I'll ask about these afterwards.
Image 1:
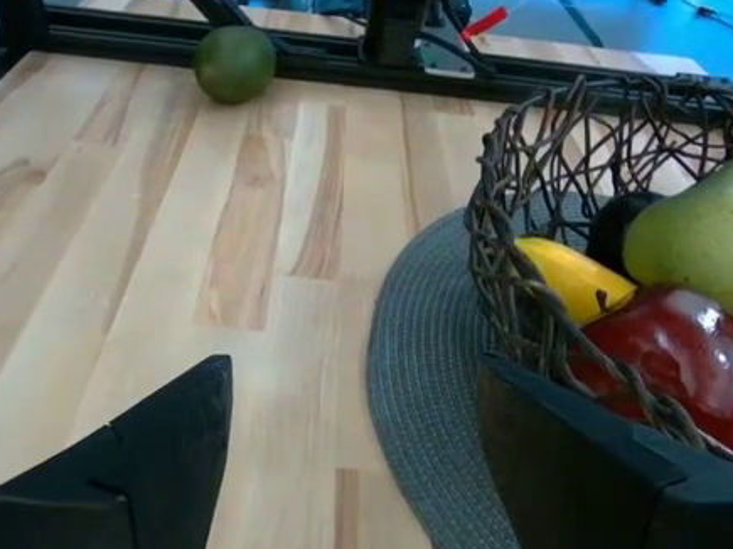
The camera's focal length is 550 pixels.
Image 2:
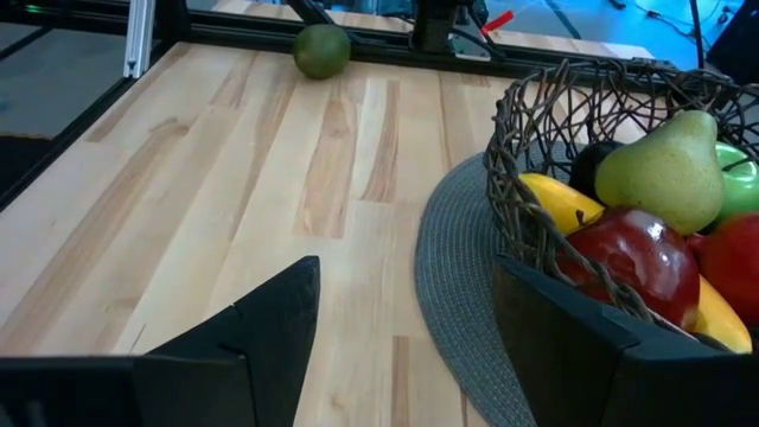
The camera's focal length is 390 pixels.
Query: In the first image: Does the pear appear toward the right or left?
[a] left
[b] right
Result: b
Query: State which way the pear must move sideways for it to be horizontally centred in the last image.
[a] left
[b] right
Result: a
